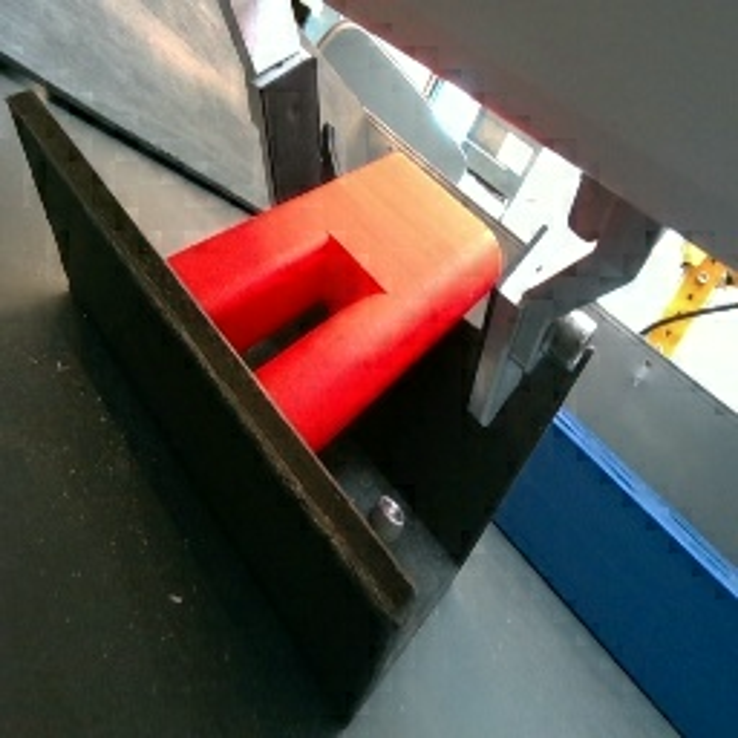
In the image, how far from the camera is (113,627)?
7.3cm

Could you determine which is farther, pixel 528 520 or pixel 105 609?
pixel 528 520

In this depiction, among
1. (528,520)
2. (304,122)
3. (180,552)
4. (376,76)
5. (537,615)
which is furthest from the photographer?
(376,76)

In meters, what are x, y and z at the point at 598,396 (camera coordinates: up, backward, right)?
(-0.024, -0.515, 0.274)

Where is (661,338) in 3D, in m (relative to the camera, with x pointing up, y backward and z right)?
(0.028, -0.551, 0.372)

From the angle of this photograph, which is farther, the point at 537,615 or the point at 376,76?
the point at 376,76

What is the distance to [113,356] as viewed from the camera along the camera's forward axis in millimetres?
117

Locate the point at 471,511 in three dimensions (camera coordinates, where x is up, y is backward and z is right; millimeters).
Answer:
(-36, -150, 37)

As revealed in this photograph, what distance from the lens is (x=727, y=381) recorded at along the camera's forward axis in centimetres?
128.2

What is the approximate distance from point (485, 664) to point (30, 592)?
0.119m

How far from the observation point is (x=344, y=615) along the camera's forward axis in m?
0.068

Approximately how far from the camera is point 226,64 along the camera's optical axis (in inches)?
15.37

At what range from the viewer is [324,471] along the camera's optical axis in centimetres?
6.6

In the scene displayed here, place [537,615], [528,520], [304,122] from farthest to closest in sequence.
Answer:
1. [528,520]
2. [537,615]
3. [304,122]

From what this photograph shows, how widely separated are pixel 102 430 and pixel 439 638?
9.8 centimetres

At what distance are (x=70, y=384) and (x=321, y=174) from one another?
108 millimetres

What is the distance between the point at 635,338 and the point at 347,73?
58.4cm

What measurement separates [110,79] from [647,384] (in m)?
0.548

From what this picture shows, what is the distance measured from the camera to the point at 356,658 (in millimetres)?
72

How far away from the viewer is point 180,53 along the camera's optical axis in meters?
0.342

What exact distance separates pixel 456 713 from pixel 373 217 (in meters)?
0.108

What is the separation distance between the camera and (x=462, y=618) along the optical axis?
0.478 ft

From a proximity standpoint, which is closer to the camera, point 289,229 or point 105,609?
point 105,609
